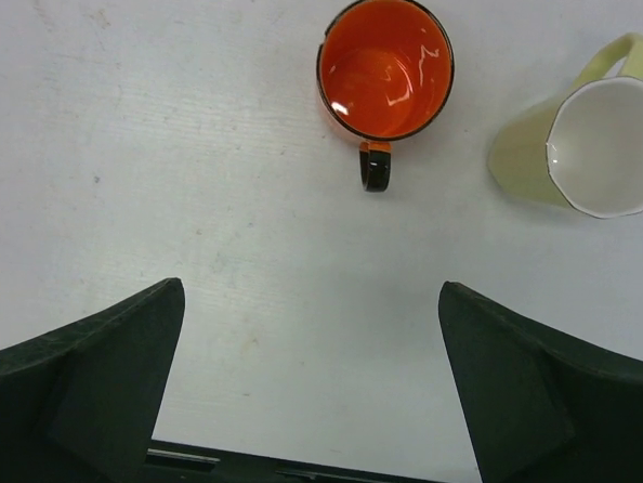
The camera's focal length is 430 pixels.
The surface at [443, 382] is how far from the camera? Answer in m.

Its depth is about 0.385 metres.

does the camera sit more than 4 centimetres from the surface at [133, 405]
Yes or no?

yes

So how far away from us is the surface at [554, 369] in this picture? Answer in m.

The surface at [554, 369] sits about 0.078 metres away.

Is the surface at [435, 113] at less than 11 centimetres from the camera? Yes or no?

no

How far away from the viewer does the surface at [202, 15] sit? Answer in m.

It's about 0.333 metres away.

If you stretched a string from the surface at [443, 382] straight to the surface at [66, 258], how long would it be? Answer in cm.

The distance is about 34.5 centimetres.

